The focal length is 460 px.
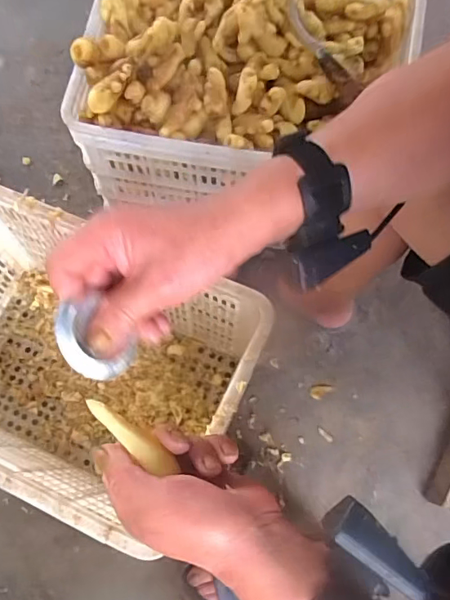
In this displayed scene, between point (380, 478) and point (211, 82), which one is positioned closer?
point (211, 82)

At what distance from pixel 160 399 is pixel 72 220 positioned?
36.0 centimetres

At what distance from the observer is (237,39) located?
2.368 feet

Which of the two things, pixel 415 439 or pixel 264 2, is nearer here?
pixel 264 2

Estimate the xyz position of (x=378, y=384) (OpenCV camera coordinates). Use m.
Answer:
(0.277, 0.161, 0.853)

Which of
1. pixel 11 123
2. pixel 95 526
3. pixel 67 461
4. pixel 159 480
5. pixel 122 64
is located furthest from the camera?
pixel 11 123

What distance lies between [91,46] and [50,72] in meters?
0.445

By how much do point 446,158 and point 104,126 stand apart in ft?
1.656

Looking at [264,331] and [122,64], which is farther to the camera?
[122,64]

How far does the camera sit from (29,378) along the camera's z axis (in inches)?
32.16

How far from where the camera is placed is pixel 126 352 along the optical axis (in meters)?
0.321

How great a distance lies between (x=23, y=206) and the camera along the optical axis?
63.9 centimetres

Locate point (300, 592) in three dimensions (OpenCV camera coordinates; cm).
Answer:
(4.6, 17.7, 26.1)

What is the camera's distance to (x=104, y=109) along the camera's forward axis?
682 millimetres

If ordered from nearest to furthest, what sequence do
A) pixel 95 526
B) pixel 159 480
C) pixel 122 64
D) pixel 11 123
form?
1. pixel 159 480
2. pixel 95 526
3. pixel 122 64
4. pixel 11 123

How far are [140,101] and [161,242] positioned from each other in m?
0.495

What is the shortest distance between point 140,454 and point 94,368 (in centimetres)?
6.9

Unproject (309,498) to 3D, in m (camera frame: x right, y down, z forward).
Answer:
(0.142, 0.341, 0.760)

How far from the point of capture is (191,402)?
31.78 inches

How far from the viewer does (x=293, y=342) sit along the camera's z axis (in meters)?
0.893

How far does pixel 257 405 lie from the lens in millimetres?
829

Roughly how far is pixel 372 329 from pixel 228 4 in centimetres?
58.7

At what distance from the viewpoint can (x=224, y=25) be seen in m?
0.714
